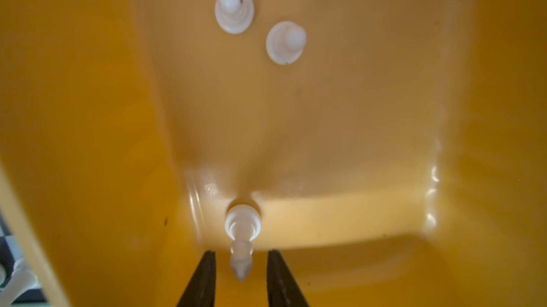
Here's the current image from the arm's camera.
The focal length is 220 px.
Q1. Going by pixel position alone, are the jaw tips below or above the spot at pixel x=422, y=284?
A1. above

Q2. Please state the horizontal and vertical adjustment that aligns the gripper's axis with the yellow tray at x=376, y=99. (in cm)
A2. right by 6.4, then up by 5.5

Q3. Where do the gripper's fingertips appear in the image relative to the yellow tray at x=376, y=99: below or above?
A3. below

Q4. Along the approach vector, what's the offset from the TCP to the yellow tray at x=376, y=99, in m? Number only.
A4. 0.037

